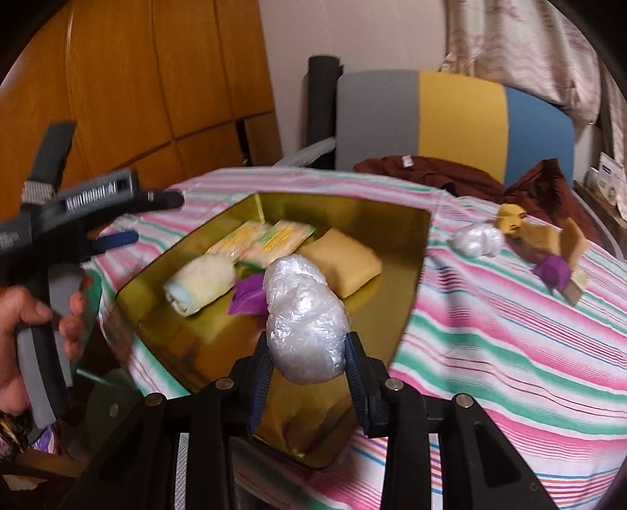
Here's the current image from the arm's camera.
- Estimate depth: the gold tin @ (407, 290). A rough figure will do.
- Approximately 233 millimetres.
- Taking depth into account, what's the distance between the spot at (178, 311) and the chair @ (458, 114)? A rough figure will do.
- Best guess: 1063 millimetres.
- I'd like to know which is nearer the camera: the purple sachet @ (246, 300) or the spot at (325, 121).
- The purple sachet @ (246, 300) is closer.
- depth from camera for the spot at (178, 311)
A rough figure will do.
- 228 millimetres from the camera.
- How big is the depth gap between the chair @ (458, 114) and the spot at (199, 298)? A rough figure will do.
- By about 421 millimetres.
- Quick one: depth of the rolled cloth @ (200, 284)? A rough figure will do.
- Depth: 224 millimetres.
